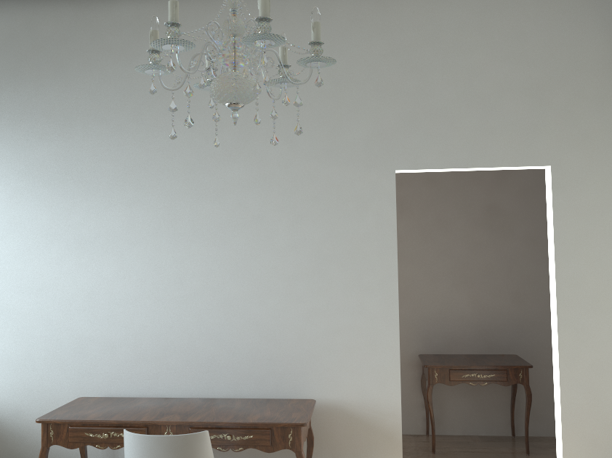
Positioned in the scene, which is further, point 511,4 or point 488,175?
point 488,175

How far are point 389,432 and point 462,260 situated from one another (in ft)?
6.61

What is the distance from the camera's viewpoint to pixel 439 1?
389 centimetres

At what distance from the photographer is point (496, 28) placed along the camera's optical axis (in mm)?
3853

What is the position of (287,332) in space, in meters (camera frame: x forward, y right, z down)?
(3.90, -0.11, 0.63)

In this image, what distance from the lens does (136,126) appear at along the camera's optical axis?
159 inches

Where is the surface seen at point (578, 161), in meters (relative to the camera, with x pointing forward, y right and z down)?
(3.78, 1.59, -0.40)

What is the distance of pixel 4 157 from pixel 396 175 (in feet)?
9.98

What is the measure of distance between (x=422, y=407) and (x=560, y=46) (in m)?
3.06

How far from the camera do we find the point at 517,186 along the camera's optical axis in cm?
540

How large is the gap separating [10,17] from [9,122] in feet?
2.27

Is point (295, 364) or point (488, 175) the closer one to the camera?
point (295, 364)

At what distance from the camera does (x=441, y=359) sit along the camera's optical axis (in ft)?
16.8

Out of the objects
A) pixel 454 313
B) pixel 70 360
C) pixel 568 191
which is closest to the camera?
pixel 568 191

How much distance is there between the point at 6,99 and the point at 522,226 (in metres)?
4.02

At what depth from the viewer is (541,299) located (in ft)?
17.5

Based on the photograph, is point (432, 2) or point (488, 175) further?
point (488, 175)

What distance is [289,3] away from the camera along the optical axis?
3.98m

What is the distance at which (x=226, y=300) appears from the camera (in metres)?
3.94

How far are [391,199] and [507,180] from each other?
1.94 m

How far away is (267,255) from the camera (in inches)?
155

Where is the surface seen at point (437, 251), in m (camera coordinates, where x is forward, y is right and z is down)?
(5.43, 1.10, 0.19)

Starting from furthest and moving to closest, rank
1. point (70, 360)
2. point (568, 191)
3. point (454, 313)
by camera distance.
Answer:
1. point (454, 313)
2. point (70, 360)
3. point (568, 191)
